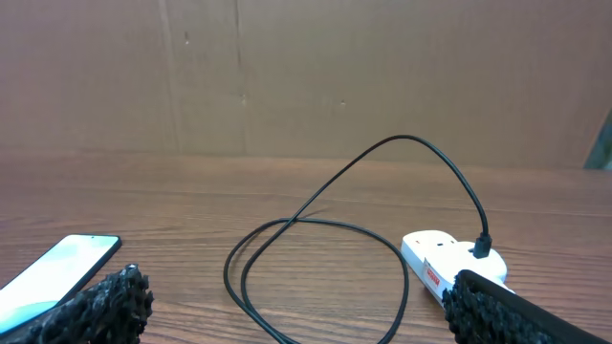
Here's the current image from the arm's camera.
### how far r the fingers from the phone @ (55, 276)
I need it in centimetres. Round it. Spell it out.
Thirty-six centimetres.

